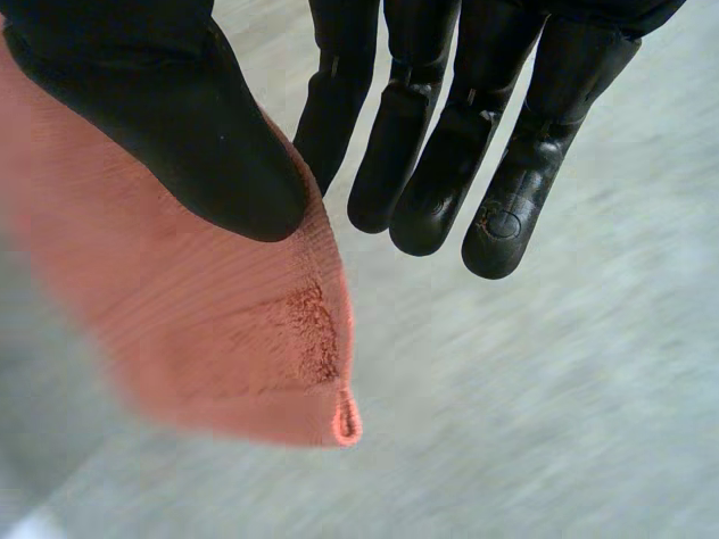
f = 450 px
The estimated depth of the spot at pixel (660, 370) from the camera is 676 millimeters.
The estimated depth of the spot at pixel (692, 253) from the camera is 688 millimeters.
The estimated depth of the spot at pixel (567, 171) from the camera is 656 millimeters.
The estimated depth of the spot at pixel (462, 363) from the camera is 622 millimeters.
The estimated depth of the spot at pixel (368, 388) from the camera is 595 millimeters.
